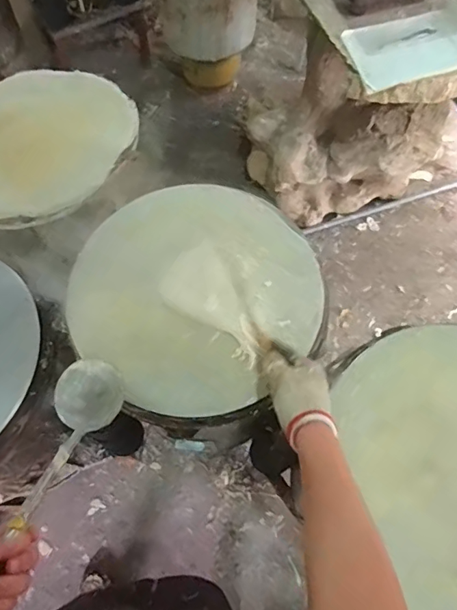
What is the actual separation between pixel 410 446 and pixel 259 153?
133.6 cm

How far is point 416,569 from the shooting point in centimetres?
58.0

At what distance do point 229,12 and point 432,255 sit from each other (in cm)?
116.4

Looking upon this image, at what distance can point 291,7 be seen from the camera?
2.245 metres

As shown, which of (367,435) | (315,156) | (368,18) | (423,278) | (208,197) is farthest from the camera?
(423,278)

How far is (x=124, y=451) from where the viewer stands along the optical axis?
1076 mm

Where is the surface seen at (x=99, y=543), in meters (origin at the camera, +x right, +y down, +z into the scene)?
(-0.379, 0.698, 1.329)

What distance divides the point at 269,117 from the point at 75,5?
0.996m

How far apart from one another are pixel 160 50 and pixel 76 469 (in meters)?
2.169

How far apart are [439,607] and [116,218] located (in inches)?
26.90

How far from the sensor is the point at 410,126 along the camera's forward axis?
1391mm

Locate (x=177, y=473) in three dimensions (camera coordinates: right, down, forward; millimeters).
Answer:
(-158, 510, 1393)

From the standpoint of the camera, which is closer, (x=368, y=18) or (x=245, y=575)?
(x=368, y=18)

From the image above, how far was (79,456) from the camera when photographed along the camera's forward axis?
1.052 meters

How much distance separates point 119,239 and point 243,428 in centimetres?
56.3

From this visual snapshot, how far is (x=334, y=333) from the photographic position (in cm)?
156.5

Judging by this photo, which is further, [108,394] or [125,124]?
[125,124]

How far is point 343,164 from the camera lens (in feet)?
4.949

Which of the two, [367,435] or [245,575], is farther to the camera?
[245,575]

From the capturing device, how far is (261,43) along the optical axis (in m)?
2.366

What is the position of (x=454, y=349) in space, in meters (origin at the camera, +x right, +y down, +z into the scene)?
(0.309, 0.061, 0.656)

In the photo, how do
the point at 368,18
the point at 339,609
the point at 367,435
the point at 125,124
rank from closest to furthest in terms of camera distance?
the point at 339,609 < the point at 367,435 < the point at 125,124 < the point at 368,18

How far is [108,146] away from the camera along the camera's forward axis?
83.7cm
